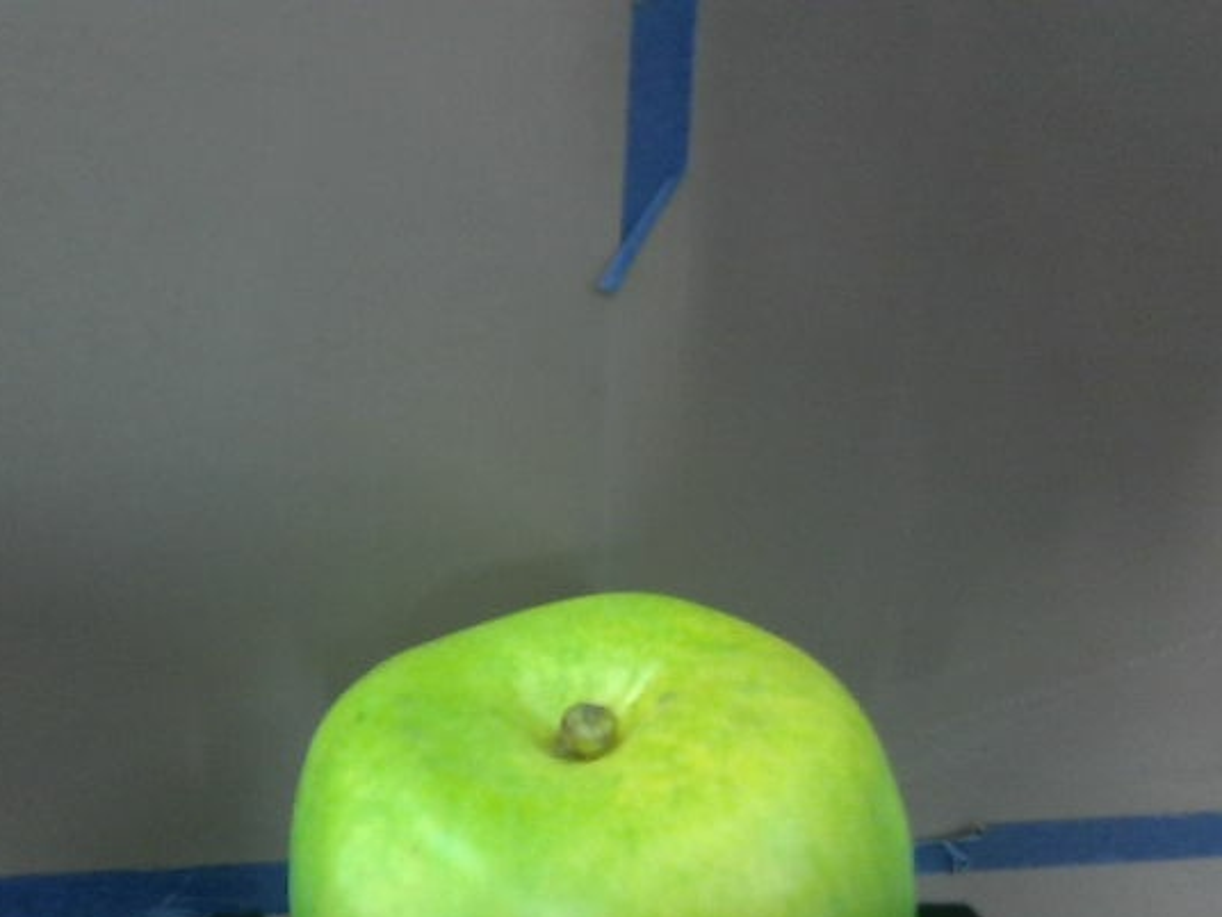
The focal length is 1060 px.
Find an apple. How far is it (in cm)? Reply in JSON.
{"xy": [603, 838], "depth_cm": 12.0}
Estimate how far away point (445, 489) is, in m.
0.160
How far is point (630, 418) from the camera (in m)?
0.161
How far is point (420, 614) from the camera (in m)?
0.164
